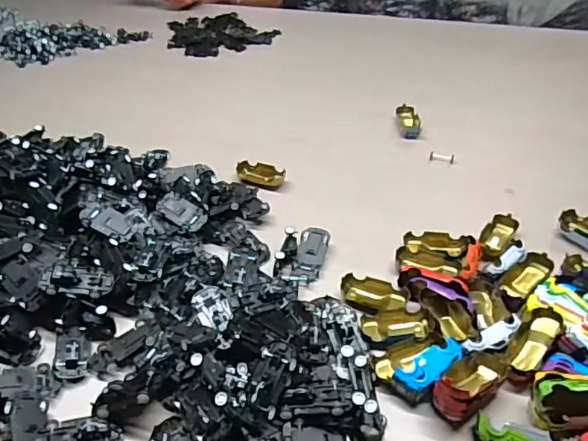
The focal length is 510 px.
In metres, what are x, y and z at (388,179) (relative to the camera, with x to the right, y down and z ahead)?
(0.121, -0.053, 0.659)

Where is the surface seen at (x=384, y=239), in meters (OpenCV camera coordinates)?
(0.100, 0.021, 0.574)

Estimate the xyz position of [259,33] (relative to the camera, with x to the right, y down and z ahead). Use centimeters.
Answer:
(-6.9, -37.7, 101.5)

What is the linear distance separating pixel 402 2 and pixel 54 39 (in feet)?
5.152

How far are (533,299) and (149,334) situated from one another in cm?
35.0

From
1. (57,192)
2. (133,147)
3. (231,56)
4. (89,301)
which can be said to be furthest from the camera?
(231,56)

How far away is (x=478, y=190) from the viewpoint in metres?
0.635

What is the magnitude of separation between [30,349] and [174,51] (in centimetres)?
67.8

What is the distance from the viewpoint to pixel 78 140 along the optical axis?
26.18 inches

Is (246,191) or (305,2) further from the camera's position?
(305,2)

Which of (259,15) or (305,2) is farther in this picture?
(305,2)

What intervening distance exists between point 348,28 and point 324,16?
0.067 m

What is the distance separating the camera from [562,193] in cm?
63.7

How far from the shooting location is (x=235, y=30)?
102.0cm

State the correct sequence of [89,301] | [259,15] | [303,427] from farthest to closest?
[259,15] → [89,301] → [303,427]

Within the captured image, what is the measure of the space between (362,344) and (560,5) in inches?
79.91

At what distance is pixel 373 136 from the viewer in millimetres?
738

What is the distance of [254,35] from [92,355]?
0.760 meters

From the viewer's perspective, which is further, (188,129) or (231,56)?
(231,56)

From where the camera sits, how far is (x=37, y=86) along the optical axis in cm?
92.4

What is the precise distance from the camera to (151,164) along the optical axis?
25.97 inches

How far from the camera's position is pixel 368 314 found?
0.475 meters

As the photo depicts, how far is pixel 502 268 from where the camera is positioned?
1.662 feet
